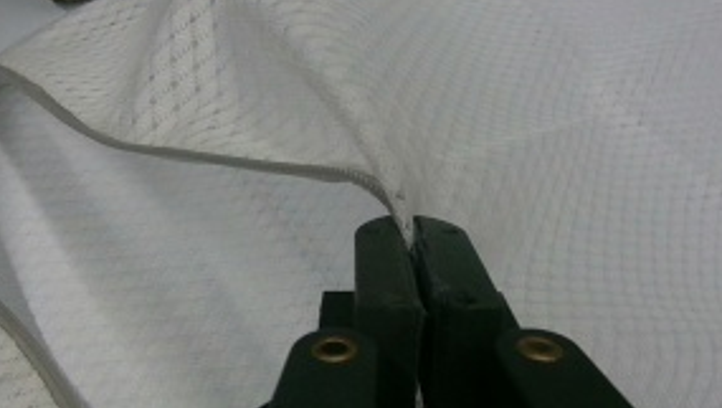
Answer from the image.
400mm — is the surface at (105, 242) closer than that to the camera? Write 1 for yes and 0 for no. 1
how far away is the surface at (363, 54) from the surface at (328, 239)
Measure in millimeters. No need to be exact. About 87mm
In this picture, how far from the camera is the surface at (328, 239), in millimeters? No need to be exact. About 196mm
Please tell me the depth of the surface at (257, 292) as seen from the camera. Measure in millimeters. No need to be exact. About 184mm
Please report the distance between the lens and the surface at (181, 130). Measure in millimeters. No need to be exact. About 188mm
From the camera, how far is the surface at (244, 229), in millimeters? No need to be exact. About 196mm
At what distance from the camera does the surface at (363, 54) appear, in millimeters? No need to be exact. About 237mm
What's the distance to the surface at (399, 297) from the camera position, in millimeters? No need to be exact. About 79mm
